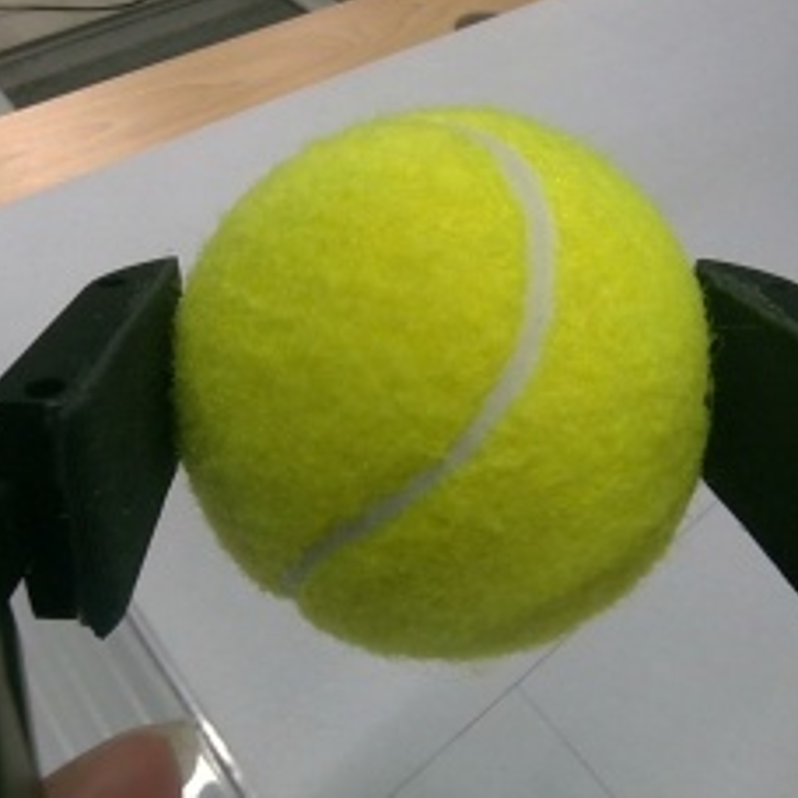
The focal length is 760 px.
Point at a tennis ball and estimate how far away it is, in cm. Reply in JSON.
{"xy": [442, 344], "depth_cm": 8.0}
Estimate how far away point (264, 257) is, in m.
0.090
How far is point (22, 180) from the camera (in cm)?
39.3
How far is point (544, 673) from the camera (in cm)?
22.9
